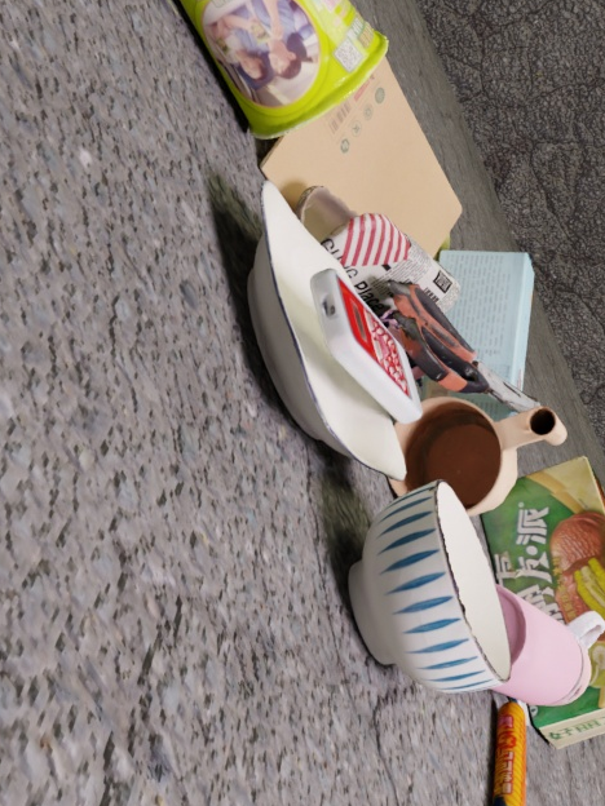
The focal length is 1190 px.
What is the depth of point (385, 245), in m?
0.811
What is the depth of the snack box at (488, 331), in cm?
97.6
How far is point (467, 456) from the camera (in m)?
0.818
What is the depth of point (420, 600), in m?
0.627
